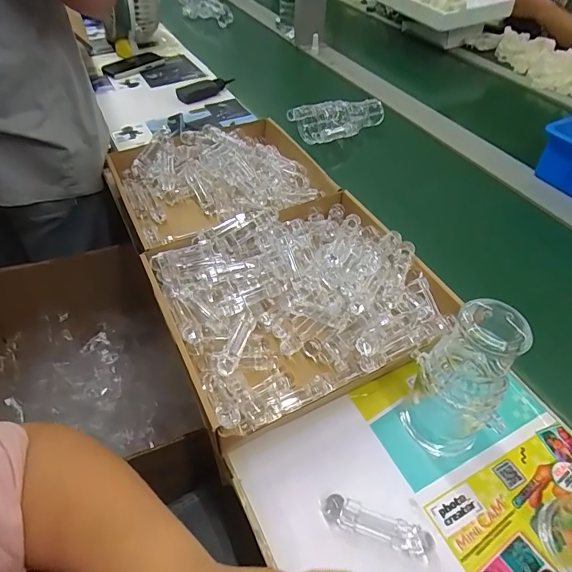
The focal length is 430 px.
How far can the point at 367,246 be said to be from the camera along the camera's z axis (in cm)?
55.1

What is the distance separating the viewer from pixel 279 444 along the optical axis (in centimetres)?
44.6

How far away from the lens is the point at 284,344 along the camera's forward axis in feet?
1.689

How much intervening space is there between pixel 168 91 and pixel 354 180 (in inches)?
21.03

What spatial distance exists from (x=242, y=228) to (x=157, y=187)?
0.234m

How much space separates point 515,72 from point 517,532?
1189mm

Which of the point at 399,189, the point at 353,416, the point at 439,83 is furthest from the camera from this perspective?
the point at 439,83

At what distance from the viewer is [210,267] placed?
0.532m

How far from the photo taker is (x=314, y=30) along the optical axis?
1211 mm

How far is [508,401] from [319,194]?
377 mm

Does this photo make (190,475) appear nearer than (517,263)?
Yes

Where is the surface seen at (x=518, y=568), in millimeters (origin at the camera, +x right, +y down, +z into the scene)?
(201, 244, 369)

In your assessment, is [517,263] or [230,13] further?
[230,13]

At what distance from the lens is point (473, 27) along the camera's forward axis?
48.94 inches

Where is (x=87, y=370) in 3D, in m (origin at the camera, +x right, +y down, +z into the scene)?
(-0.371, 0.158, 0.801)

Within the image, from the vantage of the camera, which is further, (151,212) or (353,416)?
(151,212)

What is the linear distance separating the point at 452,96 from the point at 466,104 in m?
0.053

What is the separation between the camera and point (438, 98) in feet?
4.749

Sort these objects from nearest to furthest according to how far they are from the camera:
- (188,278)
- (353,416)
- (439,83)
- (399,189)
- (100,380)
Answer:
(353,416) < (188,278) < (100,380) < (399,189) < (439,83)

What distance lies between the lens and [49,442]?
33.5cm

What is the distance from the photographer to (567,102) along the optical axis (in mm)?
1052

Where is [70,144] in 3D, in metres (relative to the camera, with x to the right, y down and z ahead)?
(-0.364, -0.239, 0.721)

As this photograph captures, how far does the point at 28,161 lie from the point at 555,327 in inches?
38.12
